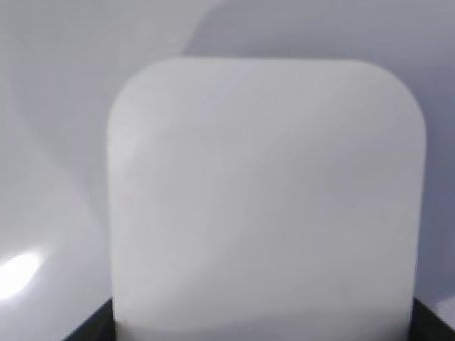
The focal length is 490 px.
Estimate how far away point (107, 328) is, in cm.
9.8
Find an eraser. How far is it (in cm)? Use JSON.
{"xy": [261, 250], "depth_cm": 9.7}
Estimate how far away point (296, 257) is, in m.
0.10
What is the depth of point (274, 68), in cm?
9.1
